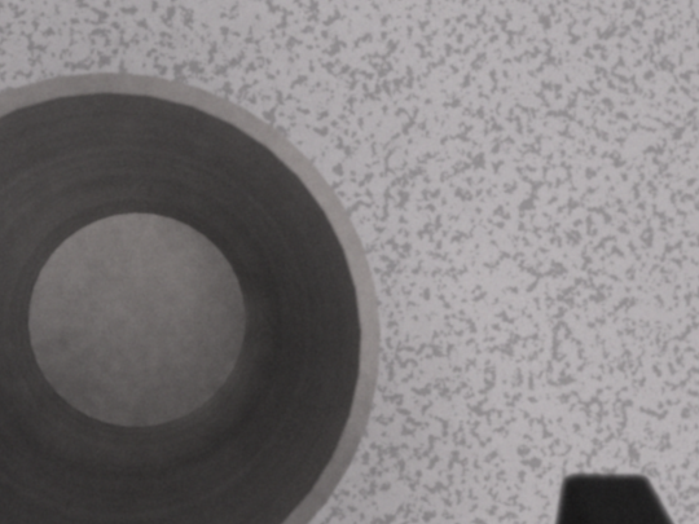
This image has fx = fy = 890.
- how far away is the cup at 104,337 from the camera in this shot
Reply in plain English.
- The cup at 104,337 has a depth from the camera of 8.0 inches.
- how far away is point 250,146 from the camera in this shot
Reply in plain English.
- Point 250,146 has a depth from the camera of 5.4 inches.
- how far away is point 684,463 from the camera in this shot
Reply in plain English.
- Point 684,463 has a depth from the camera of 9.3 inches.
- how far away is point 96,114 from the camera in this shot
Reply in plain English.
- Point 96,114 has a depth from the camera of 5.4 inches.
